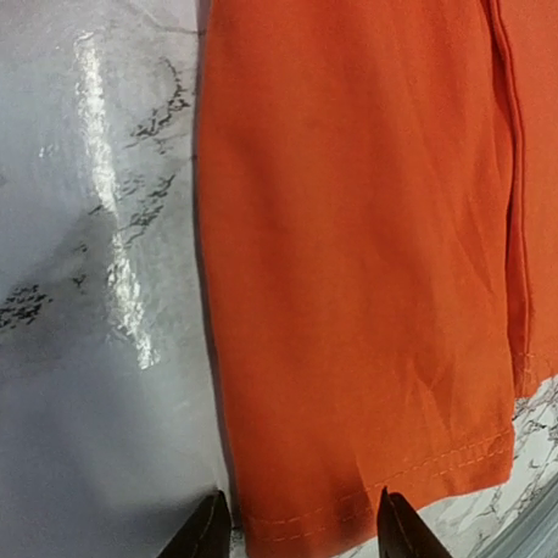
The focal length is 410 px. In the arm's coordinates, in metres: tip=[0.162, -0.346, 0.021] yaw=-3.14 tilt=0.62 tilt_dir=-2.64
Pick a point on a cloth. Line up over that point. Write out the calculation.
Cloth: at (402, 232)
Where the gripper would land: (294, 505)
Gap right in the picture ≈ 0.034 m
Gap up in the picture ≈ 0.068 m
Picture right, in the arm's axes = (cos(yaw), sin(yaw)) = (cos(-3.14), sin(-3.14)) = (-1.000, -0.002)
Picture up, in the arm's axes = (-sin(yaw), cos(yaw)) = (0.002, -1.000)
Move = gap right × picture right + gap up × picture up = 0.034 × (-1.000, -0.002) + 0.068 × (0.002, -1.000) = (-0.034, -0.068) m
Goal = tip + move = (0.162, -0.346) + (-0.034, -0.068) = (0.128, -0.414) m
Distance to move = √((-0.034)² + (-0.068)²) = 0.076 m
Lined up before the move (within 0.02 m)? 0.076 ≥ 0.02, so no
